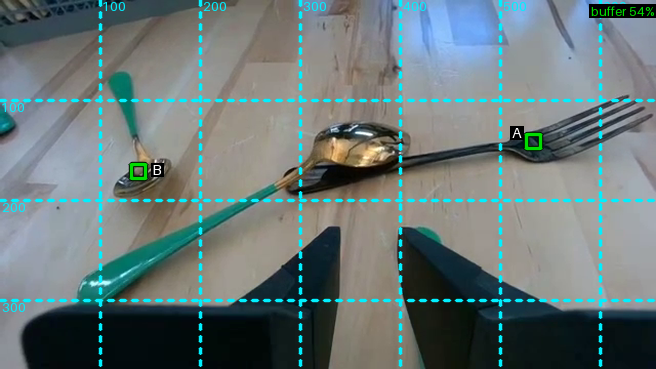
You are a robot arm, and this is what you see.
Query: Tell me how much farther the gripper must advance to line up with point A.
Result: Close to 102 mm.
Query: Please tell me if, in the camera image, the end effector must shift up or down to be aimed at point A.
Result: That's a move up.
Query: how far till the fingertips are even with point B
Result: Still 104 mm.
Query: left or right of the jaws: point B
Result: Going by the photo, left.
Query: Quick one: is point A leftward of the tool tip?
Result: No.
